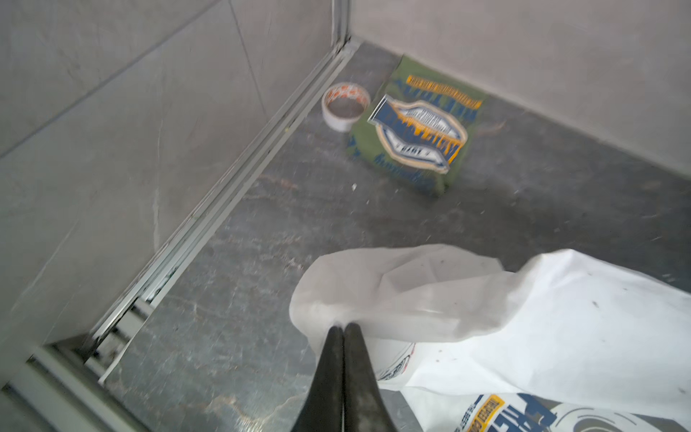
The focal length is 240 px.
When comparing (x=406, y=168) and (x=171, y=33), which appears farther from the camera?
(x=406, y=168)

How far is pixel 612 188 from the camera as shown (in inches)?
16.67

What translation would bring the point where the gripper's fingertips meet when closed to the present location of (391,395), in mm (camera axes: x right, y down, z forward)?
(57, 164, 201)

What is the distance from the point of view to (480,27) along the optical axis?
1.501ft

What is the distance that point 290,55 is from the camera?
477 mm

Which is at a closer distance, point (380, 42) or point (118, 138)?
point (118, 138)

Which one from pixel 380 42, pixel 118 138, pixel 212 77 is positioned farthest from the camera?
pixel 380 42

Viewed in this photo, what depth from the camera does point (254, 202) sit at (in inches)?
15.25

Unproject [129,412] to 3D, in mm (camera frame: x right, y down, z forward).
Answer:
(-251, 223, 281)

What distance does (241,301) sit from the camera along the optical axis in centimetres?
33.0

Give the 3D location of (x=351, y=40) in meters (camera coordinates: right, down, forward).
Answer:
(0.015, -0.364, 0.566)

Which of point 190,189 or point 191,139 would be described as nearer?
point 191,139

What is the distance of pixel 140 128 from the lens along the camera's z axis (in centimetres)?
29.2

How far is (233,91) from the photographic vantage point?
1.286 feet

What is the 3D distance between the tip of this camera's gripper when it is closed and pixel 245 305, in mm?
279

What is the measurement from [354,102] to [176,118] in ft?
0.990

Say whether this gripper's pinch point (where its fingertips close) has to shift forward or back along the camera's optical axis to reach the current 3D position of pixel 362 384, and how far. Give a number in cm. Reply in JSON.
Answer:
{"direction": "back", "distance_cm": 2.8}

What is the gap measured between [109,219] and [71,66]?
16.9cm

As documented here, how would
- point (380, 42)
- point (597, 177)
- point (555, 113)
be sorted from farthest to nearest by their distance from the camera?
1. point (380, 42)
2. point (555, 113)
3. point (597, 177)

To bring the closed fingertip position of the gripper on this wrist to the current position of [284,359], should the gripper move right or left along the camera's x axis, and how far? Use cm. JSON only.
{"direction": "left", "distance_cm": 7.6}

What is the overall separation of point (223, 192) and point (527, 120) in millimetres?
588

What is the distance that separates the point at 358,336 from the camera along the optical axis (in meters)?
0.087

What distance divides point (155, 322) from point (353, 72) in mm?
524

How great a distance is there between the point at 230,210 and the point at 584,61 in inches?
25.56

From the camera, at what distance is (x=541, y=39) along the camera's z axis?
1.398 feet

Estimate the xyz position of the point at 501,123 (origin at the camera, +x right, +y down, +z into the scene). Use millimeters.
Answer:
(305, -152, 469)

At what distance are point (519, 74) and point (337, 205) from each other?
1.461 ft
